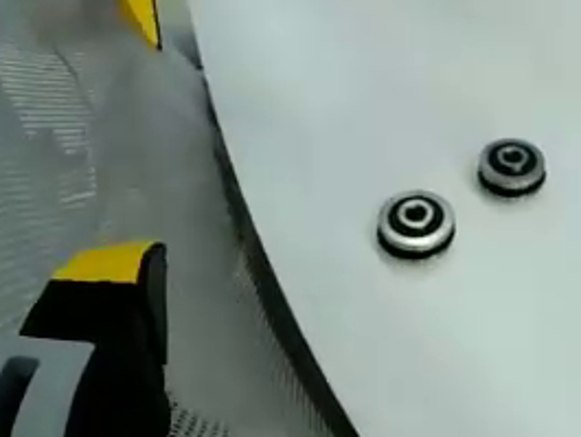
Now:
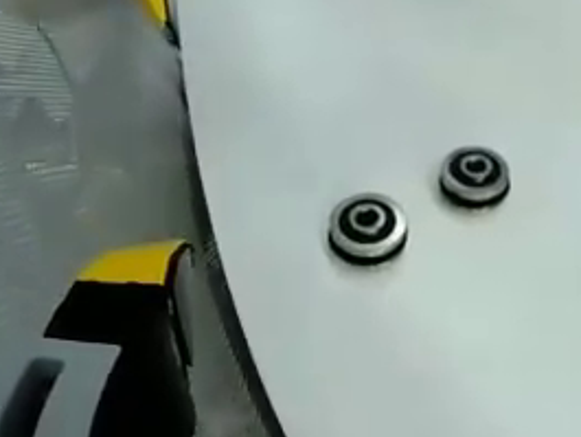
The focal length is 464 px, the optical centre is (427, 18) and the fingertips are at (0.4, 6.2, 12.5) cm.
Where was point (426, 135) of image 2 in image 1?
[451, 132]
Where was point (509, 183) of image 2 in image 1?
[545, 171]
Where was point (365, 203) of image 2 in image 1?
[412, 199]
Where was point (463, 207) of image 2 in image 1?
[503, 197]
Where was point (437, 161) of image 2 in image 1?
[475, 154]
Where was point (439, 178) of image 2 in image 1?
[478, 171]
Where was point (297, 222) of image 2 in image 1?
[343, 221]
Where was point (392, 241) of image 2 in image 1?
[441, 235]
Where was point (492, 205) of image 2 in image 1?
[529, 193]
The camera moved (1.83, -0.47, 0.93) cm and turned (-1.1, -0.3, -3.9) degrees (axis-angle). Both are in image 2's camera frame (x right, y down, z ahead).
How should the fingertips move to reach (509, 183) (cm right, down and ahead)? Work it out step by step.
In image 1: (545, 171)
Lens distortion: large, but it mostly cancels out here
With the camera's turn undone = (545, 171) rotated by (1.1, 0.3, 3.9) degrees = (537, 169)
Disparity in x = 537 - 509 = 28 px
Pixels from centre = 537 - 427 = 110 px
Depth = (focal length * move right - pixels from centre * move ahead) / disparity = (464 * 1.83 - 110 * 0.93) / 28 = (849.12 - 102.3) / 28 = 746.82 / 28 = 26.7 cm
Right of the camera ≈ 5.0 cm
Down from the camera ≈ 10.0 cm
Offset = (right, down, depth) - fingertips = (5.0, 10.0, 26.7) - (0.4, 6.2, 12.5) = (4.6, 3.8, 14.2) cm
Between the fingers? no
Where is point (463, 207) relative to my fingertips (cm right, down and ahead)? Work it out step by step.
In image 1: (503, 197)
Lens distortion: large, but it mostly cancels out here
With the camera's turn undone = (503, 197) rotated by (1.1, 0.3, 3.9) degrees = (493, 192)
Disparity in x = 493 - 463 = 30 px
Pixels from centre = 493 - 427 = 66 px
Depth = (focal length * move right - pixels from centre * move ahead) / disparity = (464 * 1.83 - 66 * 0.93) / 30 = (849.12 - 61.38) / 30 = 787.74 / 30 = 26.3 cm
Right of the camera ≈ 2.2 cm
Down from the camera ≈ 11.4 cm
Offset = (right, down, depth) - fingertips = (2.2, 11.4, 26.3) - (0.4, 6.2, 12.5) = (1.8, 5.2, 13.8) cm
Between the fingers? no
